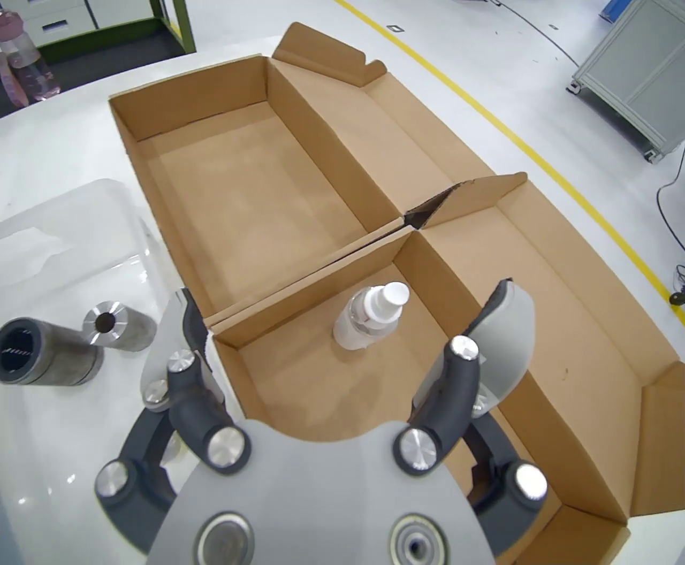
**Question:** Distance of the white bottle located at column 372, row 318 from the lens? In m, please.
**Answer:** approx. 0.169m

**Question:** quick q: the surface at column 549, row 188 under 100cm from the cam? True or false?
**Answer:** false

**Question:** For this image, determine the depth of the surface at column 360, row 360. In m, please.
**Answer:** approx. 0.267m

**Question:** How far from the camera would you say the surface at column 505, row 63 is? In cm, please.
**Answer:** approx. 198.3cm

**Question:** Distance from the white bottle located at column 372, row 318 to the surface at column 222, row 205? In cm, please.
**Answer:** approx. 25.1cm

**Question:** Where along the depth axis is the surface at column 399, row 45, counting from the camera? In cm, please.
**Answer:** approx. 178.6cm

